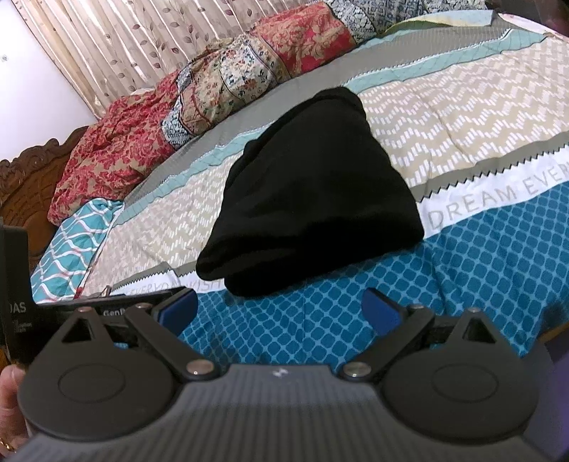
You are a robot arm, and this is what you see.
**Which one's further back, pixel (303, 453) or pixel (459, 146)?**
Pixel (459, 146).

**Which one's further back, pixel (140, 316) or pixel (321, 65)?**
Pixel (321, 65).

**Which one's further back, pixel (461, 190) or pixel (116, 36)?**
Pixel (116, 36).

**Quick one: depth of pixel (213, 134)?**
0.696 meters.

